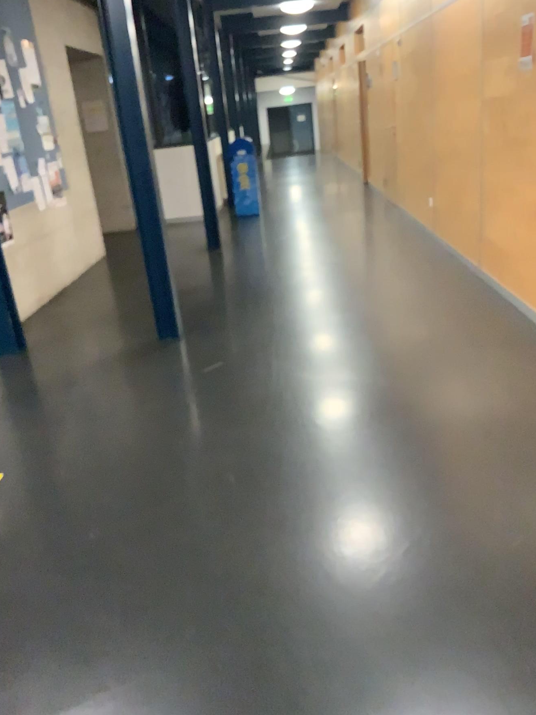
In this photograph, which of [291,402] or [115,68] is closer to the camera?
[291,402]

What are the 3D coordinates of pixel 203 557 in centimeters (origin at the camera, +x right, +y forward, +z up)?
(-22, 222, -68)

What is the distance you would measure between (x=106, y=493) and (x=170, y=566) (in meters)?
0.60

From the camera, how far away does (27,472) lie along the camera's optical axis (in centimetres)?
293

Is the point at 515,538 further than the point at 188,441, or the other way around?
the point at 188,441

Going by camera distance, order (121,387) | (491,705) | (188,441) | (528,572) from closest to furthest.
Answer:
(491,705), (528,572), (188,441), (121,387)

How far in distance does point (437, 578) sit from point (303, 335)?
2.39 meters

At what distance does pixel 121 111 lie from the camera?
4003mm

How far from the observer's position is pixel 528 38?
149 inches

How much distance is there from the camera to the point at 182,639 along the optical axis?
1.88 metres

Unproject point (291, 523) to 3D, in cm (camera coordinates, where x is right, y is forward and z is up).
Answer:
(8, 235, -60)

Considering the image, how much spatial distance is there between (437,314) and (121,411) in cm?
219

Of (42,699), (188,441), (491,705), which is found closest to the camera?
(491,705)

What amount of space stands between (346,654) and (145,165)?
3255 millimetres

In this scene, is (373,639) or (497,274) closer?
(373,639)

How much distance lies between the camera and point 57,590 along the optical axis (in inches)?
83.9

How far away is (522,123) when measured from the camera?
3.98 metres

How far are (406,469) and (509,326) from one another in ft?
5.96

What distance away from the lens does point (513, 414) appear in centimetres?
293

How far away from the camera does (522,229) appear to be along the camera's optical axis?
4150 mm

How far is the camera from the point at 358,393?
11.0 ft

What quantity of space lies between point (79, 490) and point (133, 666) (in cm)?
105

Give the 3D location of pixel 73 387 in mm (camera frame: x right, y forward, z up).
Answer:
(-1145, 3830, -175)
